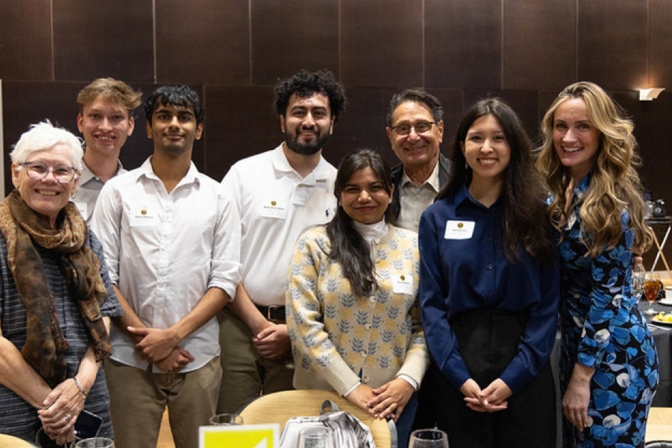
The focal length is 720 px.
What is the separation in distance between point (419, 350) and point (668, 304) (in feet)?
8.34

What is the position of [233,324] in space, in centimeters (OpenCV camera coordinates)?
(-44, 43, 310)

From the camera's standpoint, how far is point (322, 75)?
10.8 feet

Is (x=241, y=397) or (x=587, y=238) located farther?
(x=241, y=397)

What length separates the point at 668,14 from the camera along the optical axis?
9.11m

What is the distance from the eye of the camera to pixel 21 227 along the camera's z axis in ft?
7.08

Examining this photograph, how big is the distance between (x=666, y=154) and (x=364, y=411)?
7773mm

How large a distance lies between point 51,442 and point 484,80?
7.05 metres

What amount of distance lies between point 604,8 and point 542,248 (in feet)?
24.0

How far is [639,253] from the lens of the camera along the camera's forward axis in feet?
8.52

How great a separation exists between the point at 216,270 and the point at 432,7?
6.08 metres

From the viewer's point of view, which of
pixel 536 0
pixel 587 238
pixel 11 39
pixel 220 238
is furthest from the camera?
pixel 536 0

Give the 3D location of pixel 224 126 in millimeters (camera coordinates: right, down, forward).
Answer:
(-1151, -999, 7399)

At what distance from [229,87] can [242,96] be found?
158 mm

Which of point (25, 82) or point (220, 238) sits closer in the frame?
point (220, 238)

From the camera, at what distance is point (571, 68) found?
344 inches

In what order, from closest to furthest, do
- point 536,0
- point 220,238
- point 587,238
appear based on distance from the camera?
point 587,238 < point 220,238 < point 536,0

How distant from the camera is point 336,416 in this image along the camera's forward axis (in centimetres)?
205

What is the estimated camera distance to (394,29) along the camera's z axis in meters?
8.02

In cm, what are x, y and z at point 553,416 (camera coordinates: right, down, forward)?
(76, 67, 258)

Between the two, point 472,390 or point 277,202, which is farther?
point 277,202

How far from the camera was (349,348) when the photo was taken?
8.58ft

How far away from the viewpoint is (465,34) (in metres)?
8.29
